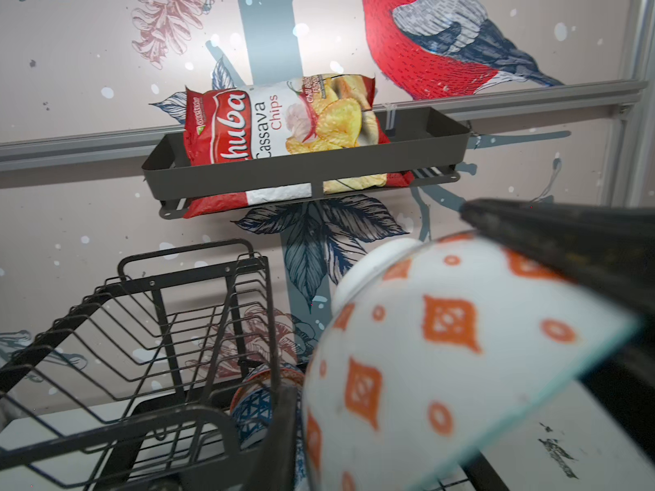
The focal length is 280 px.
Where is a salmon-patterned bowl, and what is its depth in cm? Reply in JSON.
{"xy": [464, 333], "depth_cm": 5.2}
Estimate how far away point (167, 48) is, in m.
0.43
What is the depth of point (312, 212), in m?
0.52
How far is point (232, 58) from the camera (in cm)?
44.1
